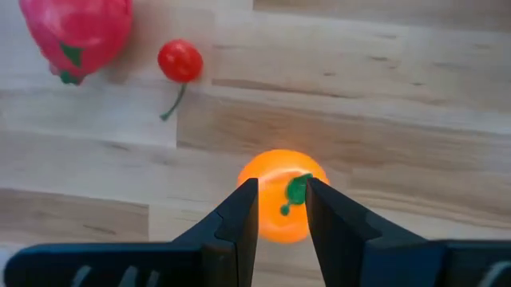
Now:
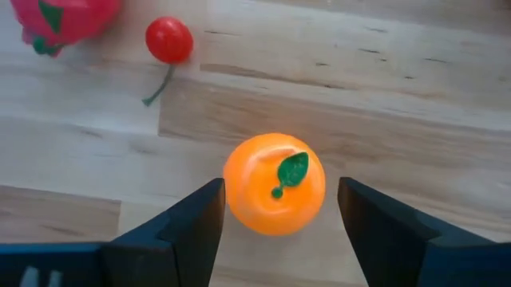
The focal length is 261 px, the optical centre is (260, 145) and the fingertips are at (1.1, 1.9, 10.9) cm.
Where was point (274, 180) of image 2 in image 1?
[282, 199]
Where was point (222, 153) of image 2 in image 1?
[236, 162]
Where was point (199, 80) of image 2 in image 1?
[210, 95]
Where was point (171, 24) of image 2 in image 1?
[181, 47]
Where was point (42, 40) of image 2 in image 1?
[67, 73]
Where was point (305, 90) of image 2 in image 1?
[313, 101]
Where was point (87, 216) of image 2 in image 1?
[120, 218]
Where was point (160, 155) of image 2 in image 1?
[180, 165]
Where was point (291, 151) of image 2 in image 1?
[296, 171]
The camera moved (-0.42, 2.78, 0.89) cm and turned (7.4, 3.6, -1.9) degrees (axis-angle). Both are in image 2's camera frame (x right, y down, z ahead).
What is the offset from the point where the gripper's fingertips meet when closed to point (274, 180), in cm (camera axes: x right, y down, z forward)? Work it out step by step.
Same point in image 1: (282, 199)
Lens distortion: small
Without the rotation = (282, 199) rotated by (-7.4, -3.6, 1.9) degrees = (264, 236)
Disparity in y = 236 - 180 = 56 px
Pixels from centre = 236 - 145 = 91 px
Depth = (focal length * move down - pixels from centre * move ahead) / disparity = (261 * 2.78 - 91 * 0.89) / 56 = (725.58 - 80.99) / 56 = 644.59 / 56 = 11.5 cm
Right of the camera = (x - centre x) * depth / focal length = (274 - 260) * 11.5 / 261 = 0.6 cm
Down from the camera = (y - centre y) * depth / focal length = (180 - 145) * 11.5 / 261 = 1.5 cm
Offset = (right, down, depth) - fingertips = (0.6, 1.5, 11.5) - (1.1, 1.9, 10.9) = (-0.5, -0.4, 0.6) cm
If I closed now, would that point be between the fingertips? maybe
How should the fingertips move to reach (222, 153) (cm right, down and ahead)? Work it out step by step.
Same point in image 1: (236, 162)
Lens distortion: small
Without the rotation = (236, 162) rotated by (-7.4, -3.6, 1.9) degrees = (218, 196)
Disparity in y = 196 - 153 = 43 px
Pixels from centre = 196 - 145 = 51 px
Depth = (focal length * move down - pixels from centre * move ahead) / disparity = (261 * 2.78 - 51 * 0.89) / 43 = (725.58 - 45.39) / 43 = 680.19 / 43 = 15.8 cm
Right of the camera = (x - centre x) * depth / focal length = (222 - 260) * 15.8 / 261 = -2.3 cm
Down from the camera = (y - centre y) * depth / focal length = (153 - 145) * 15.8 / 261 = 0.5 cm
Offset = (right, down, depth) - fingertips = (-2.3, 0.5, 15.8) - (1.1, 1.9, 10.9) = (-3.4, -1.4, 4.9) cm
If I closed now, would that point be between the fingertips? no
